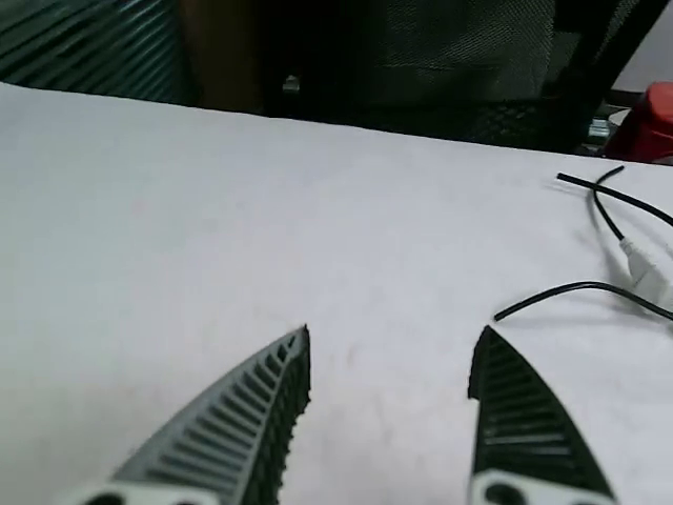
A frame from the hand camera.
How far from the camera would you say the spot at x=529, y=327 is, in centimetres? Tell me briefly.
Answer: Seen from the camera, the spot at x=529, y=327 lies at a depth of 26.5 cm.
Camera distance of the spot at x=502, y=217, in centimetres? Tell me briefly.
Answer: Measured from the camera, the spot at x=502, y=217 is 31.7 cm away.
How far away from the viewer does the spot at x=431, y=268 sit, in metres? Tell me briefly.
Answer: The spot at x=431, y=268 has a depth from the camera of 0.289 m.
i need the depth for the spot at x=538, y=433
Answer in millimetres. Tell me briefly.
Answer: From the viewpoint of this photo, the spot at x=538, y=433 is 90 mm away.
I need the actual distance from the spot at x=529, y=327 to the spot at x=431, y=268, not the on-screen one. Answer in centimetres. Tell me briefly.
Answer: The spot at x=529, y=327 and the spot at x=431, y=268 are 6.2 cm apart.
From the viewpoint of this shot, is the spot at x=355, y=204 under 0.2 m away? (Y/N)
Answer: N.
